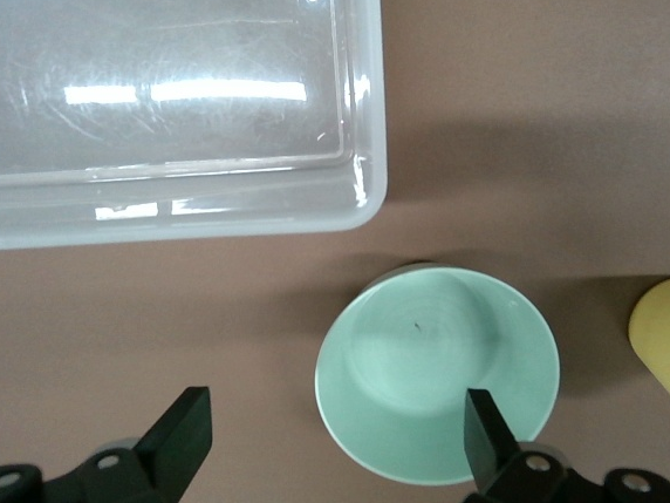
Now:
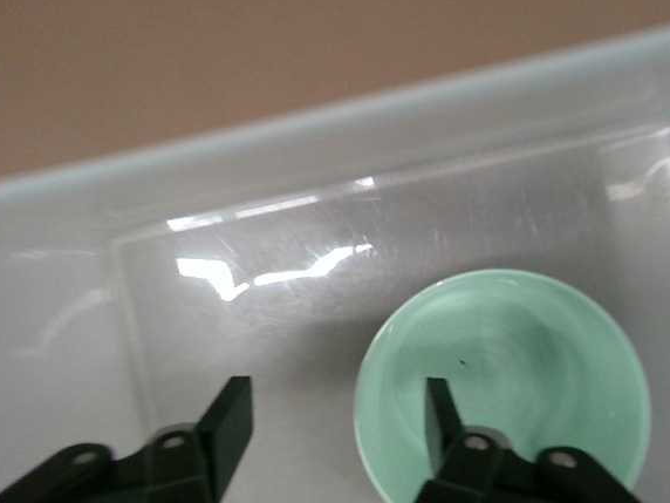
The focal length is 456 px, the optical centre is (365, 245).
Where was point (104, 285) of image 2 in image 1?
out of view
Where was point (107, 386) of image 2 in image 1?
out of view
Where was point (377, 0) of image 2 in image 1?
out of view
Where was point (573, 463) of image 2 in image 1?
on the gripper
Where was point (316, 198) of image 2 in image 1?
out of view
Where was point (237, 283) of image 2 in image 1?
out of view
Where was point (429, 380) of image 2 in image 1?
on the gripper
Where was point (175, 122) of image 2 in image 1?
out of view
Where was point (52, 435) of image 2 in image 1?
out of view
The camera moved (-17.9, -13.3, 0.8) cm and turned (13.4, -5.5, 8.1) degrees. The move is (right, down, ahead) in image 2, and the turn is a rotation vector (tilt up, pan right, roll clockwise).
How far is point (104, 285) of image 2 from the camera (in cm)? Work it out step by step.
In image 1: out of view, so can't triangulate
Estimated depth: about 23.6 cm
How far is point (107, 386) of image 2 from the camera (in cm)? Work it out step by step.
In image 1: out of view, so can't triangulate
Estimated depth: about 23.8 cm
